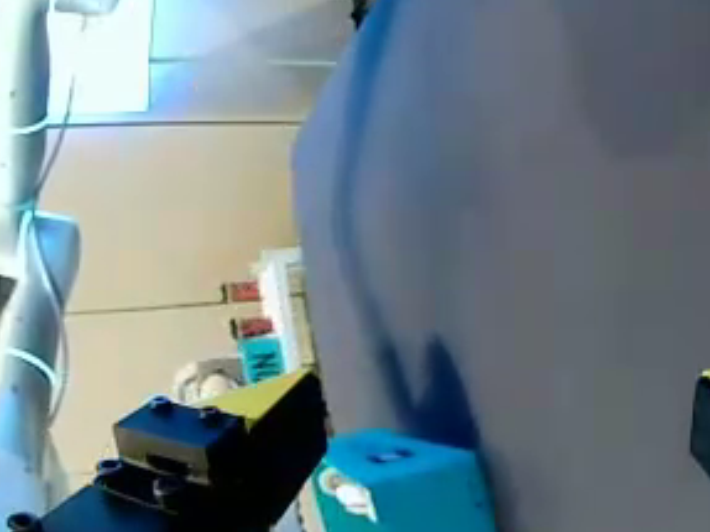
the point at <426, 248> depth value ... 25.0 in
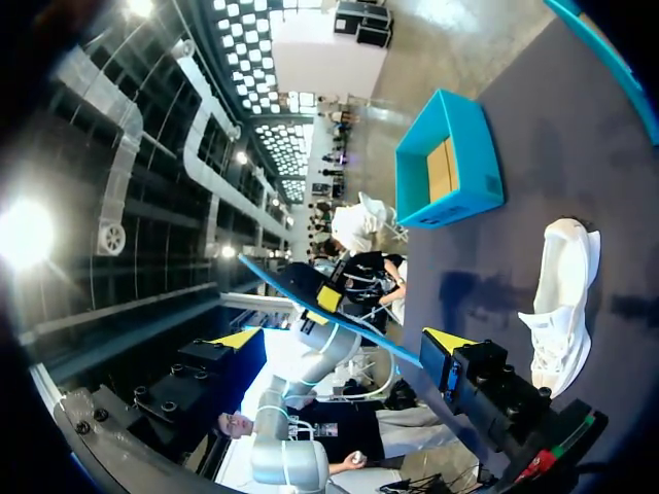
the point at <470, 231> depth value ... 20.6 in
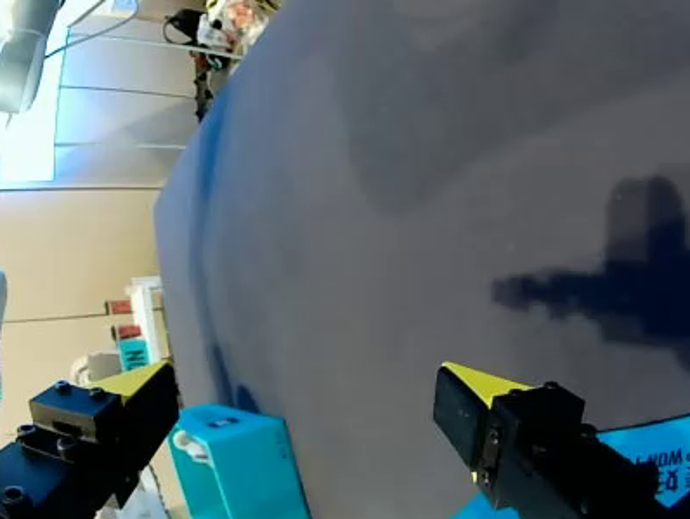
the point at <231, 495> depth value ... 18.4 in
